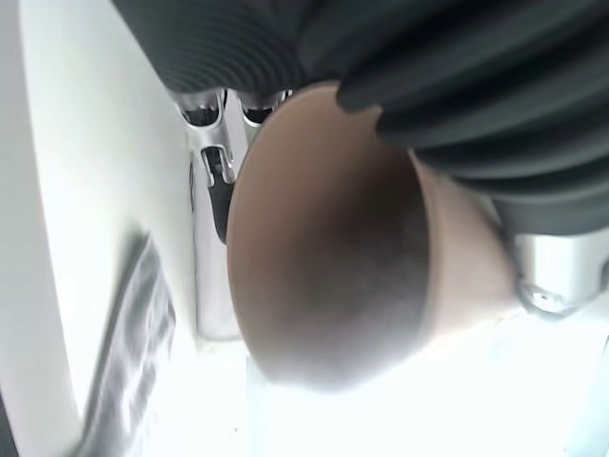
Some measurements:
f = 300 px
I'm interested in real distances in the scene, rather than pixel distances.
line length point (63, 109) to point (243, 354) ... 32.0 in
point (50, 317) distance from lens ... 7.1 in
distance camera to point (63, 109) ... 6.5 in
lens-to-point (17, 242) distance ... 6.4 in
